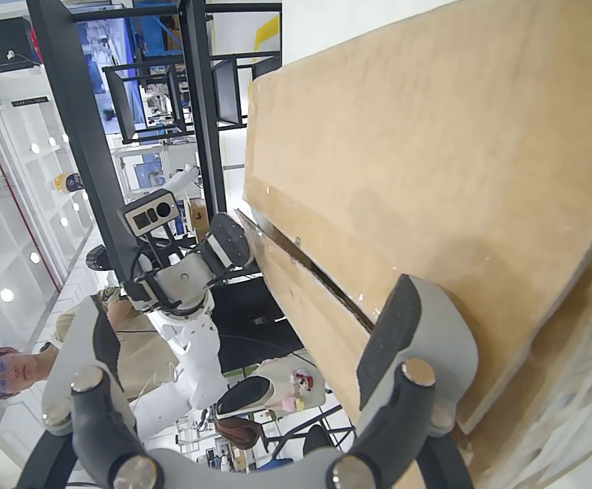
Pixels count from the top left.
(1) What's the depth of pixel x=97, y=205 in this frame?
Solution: Along the camera's viewing axis, pixel x=97, y=205 is 0.695 meters out.
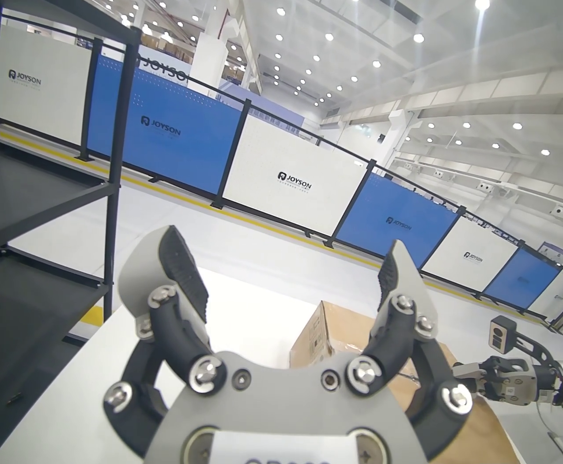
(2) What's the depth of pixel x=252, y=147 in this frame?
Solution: Along the camera's viewing axis, pixel x=252, y=147 is 2.257 meters out.
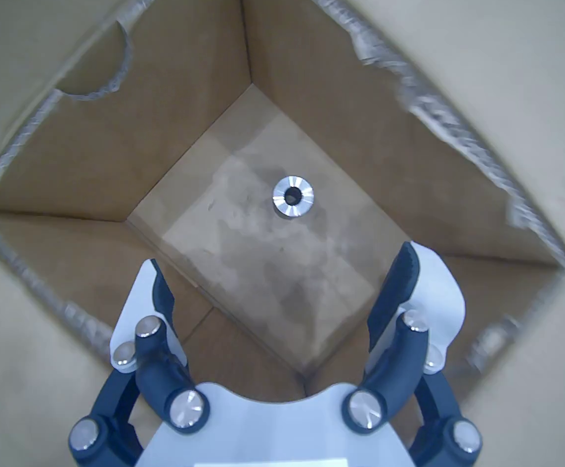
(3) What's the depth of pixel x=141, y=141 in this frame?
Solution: Along the camera's viewing axis, pixel x=141, y=141 is 0.211 meters out.
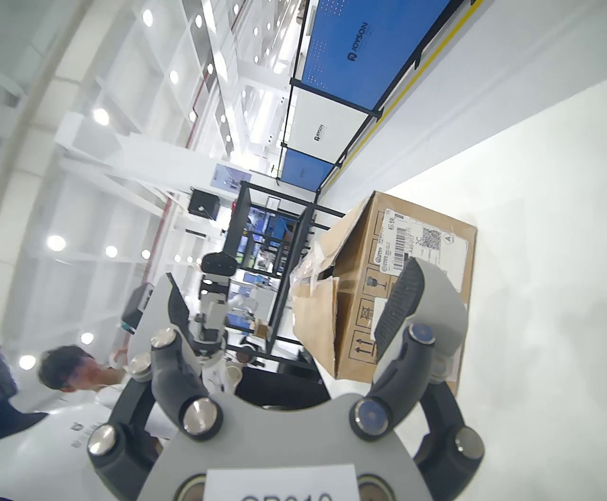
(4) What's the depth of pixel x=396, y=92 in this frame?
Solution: Along the camera's viewing axis, pixel x=396, y=92 is 2.525 meters out.
